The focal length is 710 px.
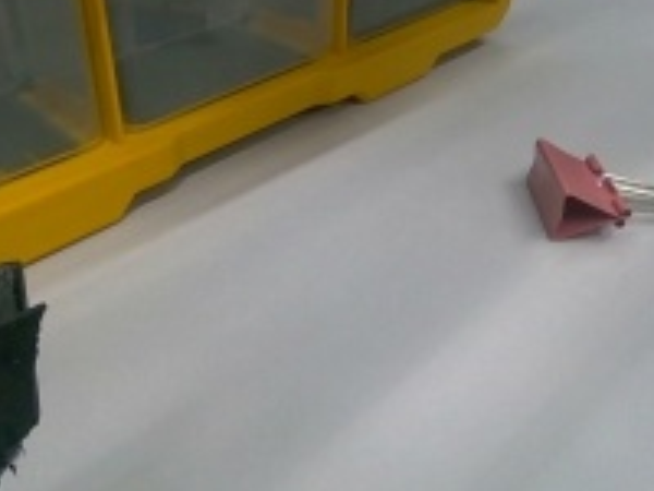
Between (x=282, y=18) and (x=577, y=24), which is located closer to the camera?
(x=282, y=18)

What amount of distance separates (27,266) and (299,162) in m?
0.118

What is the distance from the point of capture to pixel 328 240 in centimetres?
26.0

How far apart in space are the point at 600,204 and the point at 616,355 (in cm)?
6.1

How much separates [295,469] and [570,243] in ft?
0.456

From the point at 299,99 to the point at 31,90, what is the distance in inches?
4.77

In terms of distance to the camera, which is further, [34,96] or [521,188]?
[521,188]

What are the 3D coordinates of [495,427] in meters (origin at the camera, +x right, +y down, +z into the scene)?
(0.046, 0.050, 0.195)

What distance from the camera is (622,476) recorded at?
18.4cm

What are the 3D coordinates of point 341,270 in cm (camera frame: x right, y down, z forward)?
(0.5, 0.8, 24.7)

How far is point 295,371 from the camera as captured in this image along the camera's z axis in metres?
0.209

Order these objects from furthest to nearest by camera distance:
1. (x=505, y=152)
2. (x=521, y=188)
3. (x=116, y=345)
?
(x=505, y=152), (x=521, y=188), (x=116, y=345)

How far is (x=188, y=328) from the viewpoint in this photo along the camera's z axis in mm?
222

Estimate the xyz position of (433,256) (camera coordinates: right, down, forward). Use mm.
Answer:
(38, 4, 254)

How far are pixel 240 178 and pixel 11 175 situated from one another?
8.9cm

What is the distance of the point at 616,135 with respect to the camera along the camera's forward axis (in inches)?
13.05

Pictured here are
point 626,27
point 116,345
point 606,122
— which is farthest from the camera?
point 626,27

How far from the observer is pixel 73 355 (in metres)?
0.211

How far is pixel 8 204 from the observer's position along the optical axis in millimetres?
231

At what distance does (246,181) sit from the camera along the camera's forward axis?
290 mm

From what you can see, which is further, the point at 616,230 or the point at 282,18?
the point at 282,18

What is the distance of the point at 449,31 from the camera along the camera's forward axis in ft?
1.232

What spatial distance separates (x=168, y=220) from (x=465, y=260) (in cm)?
11.1
